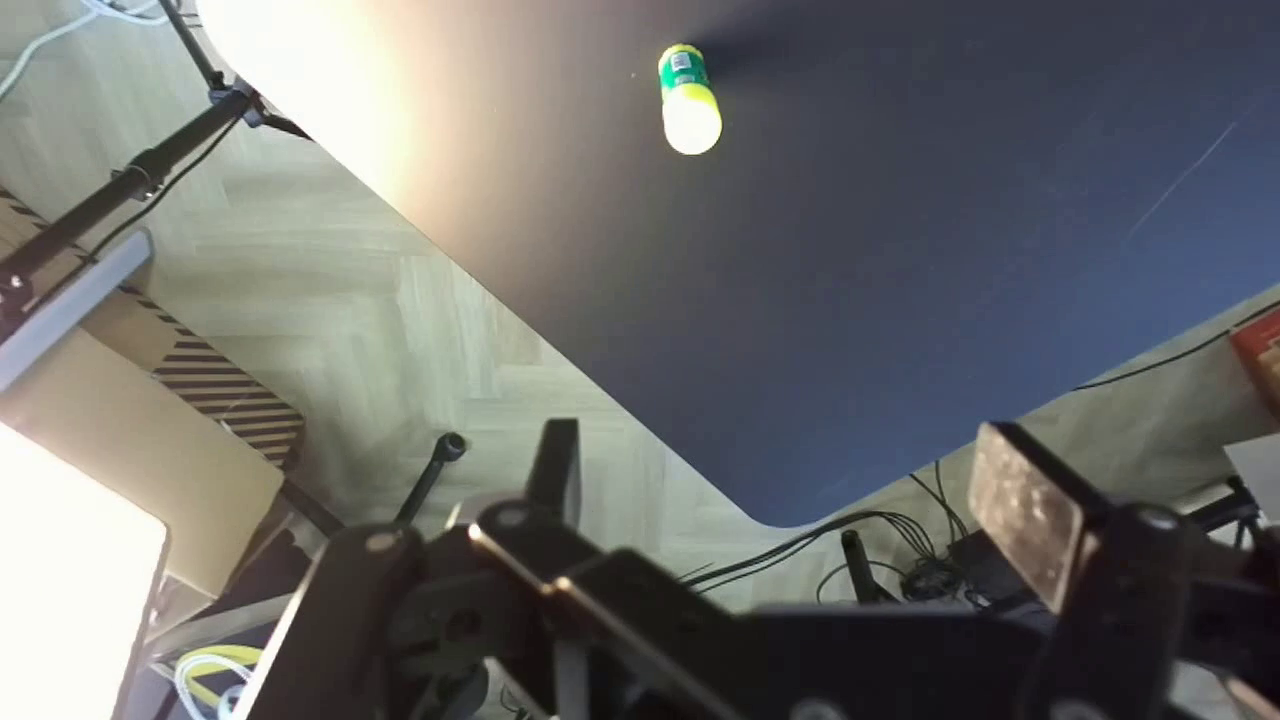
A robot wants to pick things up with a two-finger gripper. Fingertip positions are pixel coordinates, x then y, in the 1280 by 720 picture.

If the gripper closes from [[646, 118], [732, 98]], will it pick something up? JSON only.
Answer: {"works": true}

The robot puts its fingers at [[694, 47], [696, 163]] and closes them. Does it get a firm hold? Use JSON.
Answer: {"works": true}

